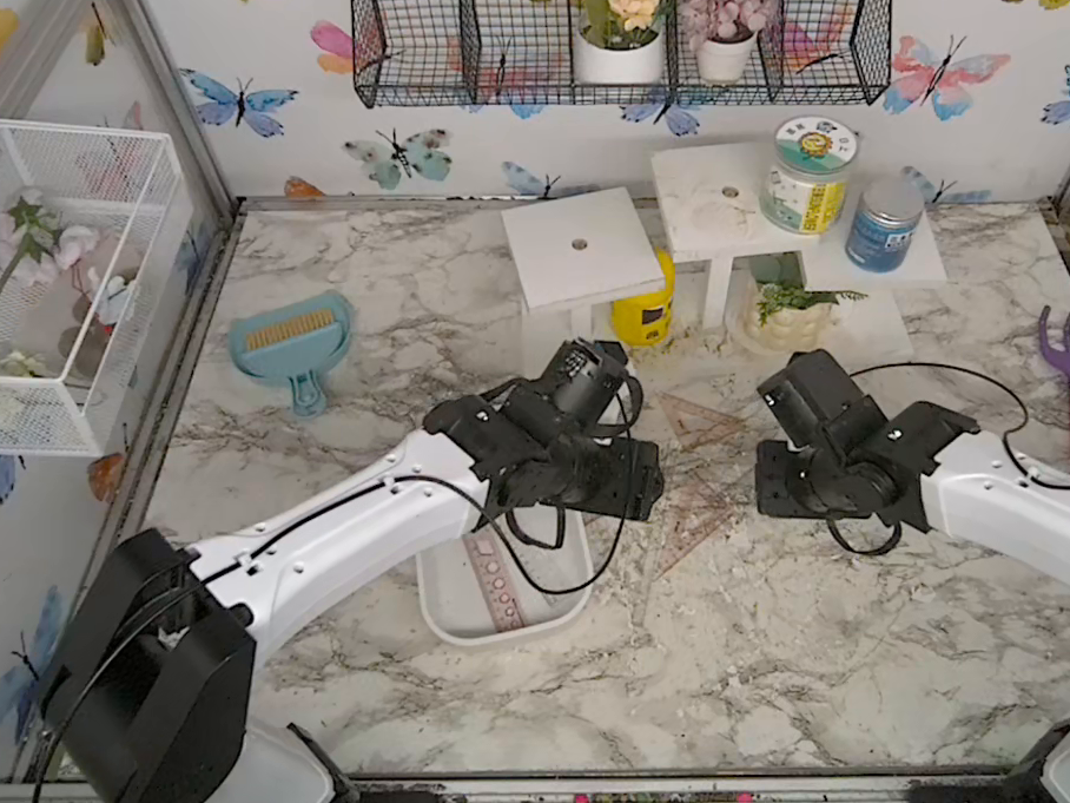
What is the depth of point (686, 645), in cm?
86.0
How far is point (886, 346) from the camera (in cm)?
106.5
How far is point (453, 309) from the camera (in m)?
1.125
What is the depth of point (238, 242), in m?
1.200
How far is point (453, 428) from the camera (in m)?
0.598
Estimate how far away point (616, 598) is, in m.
0.891
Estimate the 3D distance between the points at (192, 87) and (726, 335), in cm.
74.0
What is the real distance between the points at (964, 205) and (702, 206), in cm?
52.4
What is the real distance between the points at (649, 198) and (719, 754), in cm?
54.1
